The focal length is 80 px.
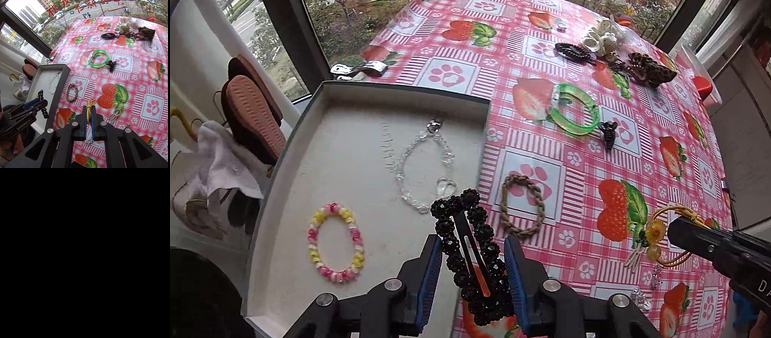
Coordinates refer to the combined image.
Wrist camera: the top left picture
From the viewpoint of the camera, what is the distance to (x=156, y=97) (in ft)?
0.510

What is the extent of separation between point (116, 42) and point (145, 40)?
0.144m

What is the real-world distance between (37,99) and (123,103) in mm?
243

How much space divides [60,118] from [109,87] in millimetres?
199

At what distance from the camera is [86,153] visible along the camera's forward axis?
17.7 centimetres

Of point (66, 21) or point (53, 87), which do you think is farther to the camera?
point (66, 21)

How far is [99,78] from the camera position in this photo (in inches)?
9.98

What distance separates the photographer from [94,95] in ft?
0.786

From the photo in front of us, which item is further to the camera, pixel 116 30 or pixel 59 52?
pixel 59 52

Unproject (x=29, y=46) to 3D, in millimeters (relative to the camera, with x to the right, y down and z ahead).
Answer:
(-2579, -1802, 2790)

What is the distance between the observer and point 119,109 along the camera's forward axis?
18.8 centimetres

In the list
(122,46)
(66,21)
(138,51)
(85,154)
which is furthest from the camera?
(66,21)

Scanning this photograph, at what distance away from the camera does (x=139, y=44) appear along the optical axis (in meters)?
0.237

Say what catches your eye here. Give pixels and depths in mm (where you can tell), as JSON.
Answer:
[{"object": "tablecloth", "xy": [155, 82], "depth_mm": 170}, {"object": "yellow hair tie", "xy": [89, 110]}]

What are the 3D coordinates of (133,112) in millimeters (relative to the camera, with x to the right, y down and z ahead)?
(134, 75, 174)

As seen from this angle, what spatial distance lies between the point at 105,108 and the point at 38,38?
868mm

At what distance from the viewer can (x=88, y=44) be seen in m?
0.337

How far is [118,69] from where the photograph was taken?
0.238 metres
